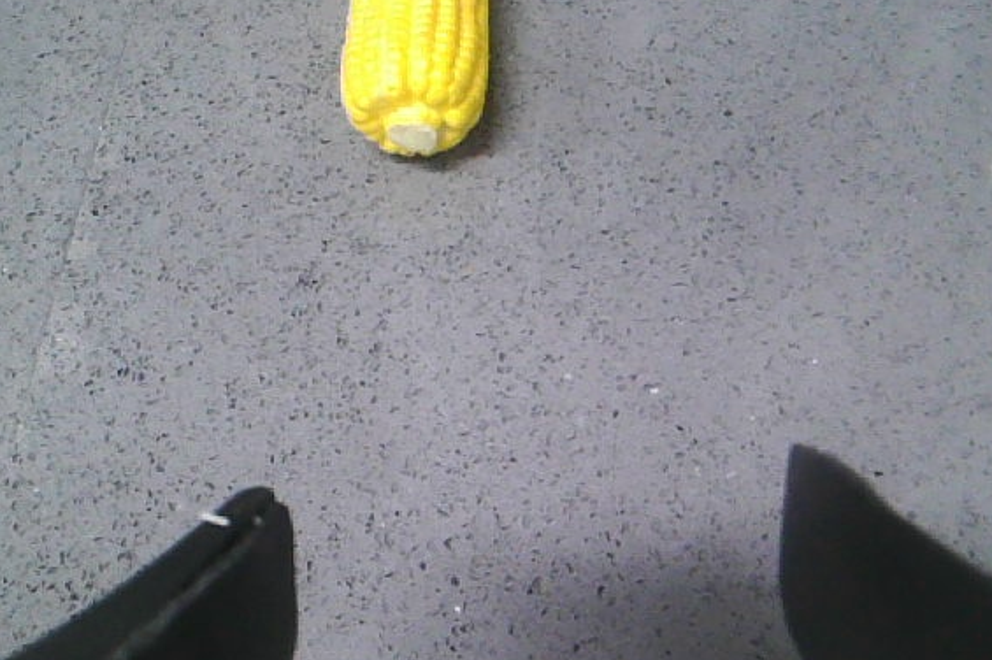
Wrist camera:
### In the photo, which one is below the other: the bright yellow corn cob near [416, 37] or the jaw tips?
In the photo, the jaw tips are below the bright yellow corn cob near [416, 37].

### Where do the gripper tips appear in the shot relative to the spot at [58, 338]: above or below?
In the shot, the gripper tips are below the spot at [58, 338].

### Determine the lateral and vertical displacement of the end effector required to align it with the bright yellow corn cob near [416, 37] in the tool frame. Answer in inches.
The gripper should go 1.6 inches to the left and 2.1 inches up.

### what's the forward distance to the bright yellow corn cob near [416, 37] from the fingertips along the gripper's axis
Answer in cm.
Approximately 20.9 centimeters.

